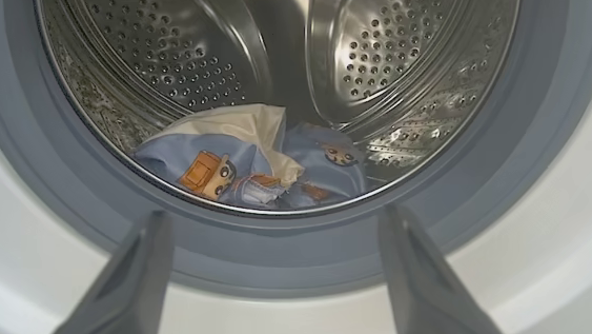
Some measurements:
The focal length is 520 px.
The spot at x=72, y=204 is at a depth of 281 mm.
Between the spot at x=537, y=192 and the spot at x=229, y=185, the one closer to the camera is the spot at x=537, y=192.
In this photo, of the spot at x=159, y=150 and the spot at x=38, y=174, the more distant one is the spot at x=159, y=150.
